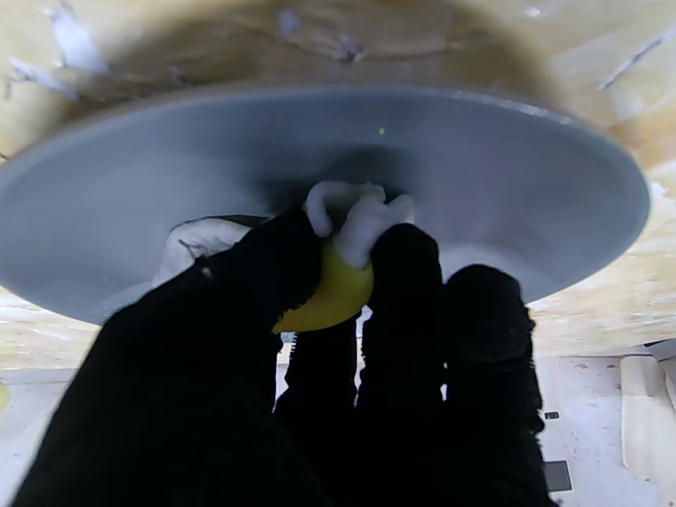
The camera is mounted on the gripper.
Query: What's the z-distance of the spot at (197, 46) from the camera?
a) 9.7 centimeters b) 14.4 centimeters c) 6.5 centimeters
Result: c
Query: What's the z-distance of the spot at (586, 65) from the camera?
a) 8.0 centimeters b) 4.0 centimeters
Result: a
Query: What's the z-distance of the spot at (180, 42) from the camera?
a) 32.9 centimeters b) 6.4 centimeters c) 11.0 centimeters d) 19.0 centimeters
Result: b
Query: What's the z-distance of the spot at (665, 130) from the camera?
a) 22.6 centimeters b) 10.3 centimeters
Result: b
